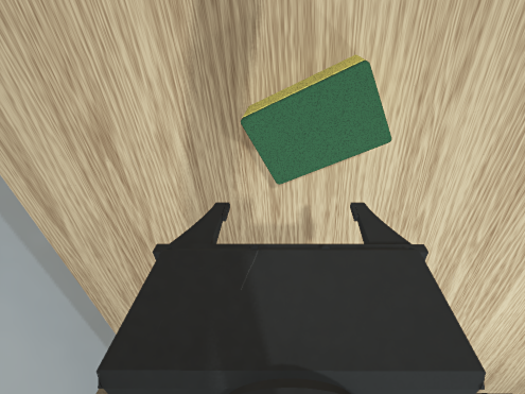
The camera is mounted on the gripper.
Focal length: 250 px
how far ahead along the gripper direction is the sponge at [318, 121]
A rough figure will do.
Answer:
approx. 3 in
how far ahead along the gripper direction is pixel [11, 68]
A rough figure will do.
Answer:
approx. 5 in
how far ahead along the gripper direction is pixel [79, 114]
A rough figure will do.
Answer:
approx. 5 in
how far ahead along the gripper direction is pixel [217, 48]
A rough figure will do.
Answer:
approx. 5 in
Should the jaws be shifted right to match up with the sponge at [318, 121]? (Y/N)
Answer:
Y
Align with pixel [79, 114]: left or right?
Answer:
left
